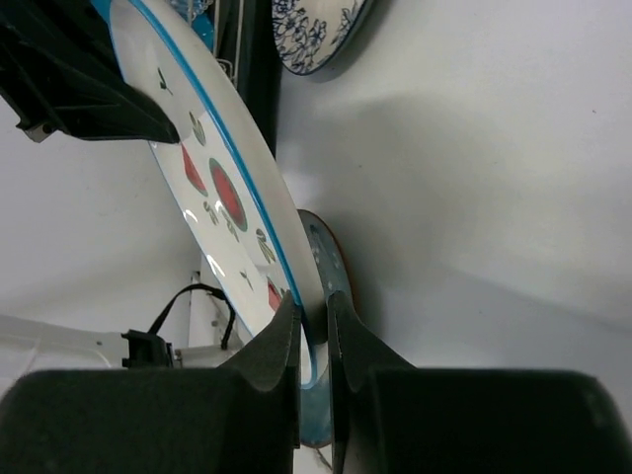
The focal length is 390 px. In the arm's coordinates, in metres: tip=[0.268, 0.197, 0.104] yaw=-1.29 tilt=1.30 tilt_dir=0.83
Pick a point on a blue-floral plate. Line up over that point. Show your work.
Blue-floral plate: pixel (312, 29)
Going straight down, the gripper lands at: (505, 292)
Offset right in the picture ≈ -0.178 m
Offset up in the picture ≈ 0.251 m
Picture right, in the arm's axes = (cos(yaw), sin(yaw)) = (cos(-1.29), sin(-1.29)) = (0.277, -0.961)
Picture up, in the arm's axes = (-sin(yaw), cos(yaw)) = (0.961, 0.277)
Move = offset right · picture right + offset up · picture up = -0.178 · (0.277, -0.961) + 0.251 · (0.961, 0.277) = (0.192, 0.241) m
Target = tip + move = (0.268, 0.197) + (0.192, 0.241) = (0.460, 0.438) m
Distance to move = √(0.192² + 0.241²) = 0.308 m
Lined up to begin with (within 0.02 m)? 0.308 ≥ 0.02, so no
